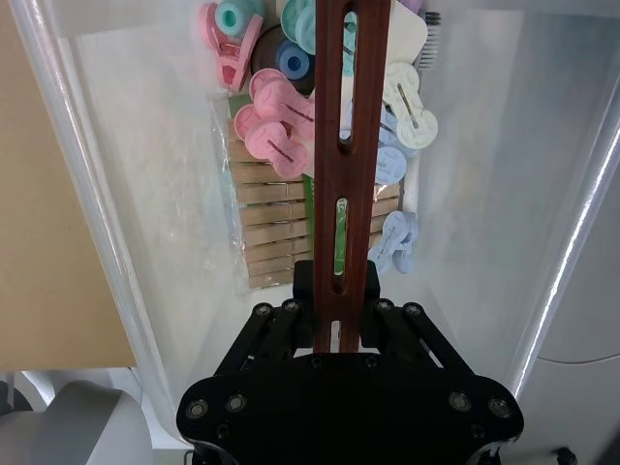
Measured from the camera, the spot at pixel (57, 223) is thirty-seven centimetres away.
Measured from the camera, the spot at pixel (28, 212) is thirty-seven centimetres away.
The camera sees the spot at pixel (607, 214) at a depth of ninety-six centimetres.
The actual distance between the spot at pixel (112, 325) and the spot at pixel (28, 212) is close to fifteen centimetres.
Between the spot at pixel (59, 242) and the spot at pixel (105, 356), the one that lies farther from the camera is the spot at pixel (105, 356).
In the comparison between the spot at pixel (617, 275) and the spot at pixel (112, 325), the closer to the camera is the spot at pixel (112, 325).
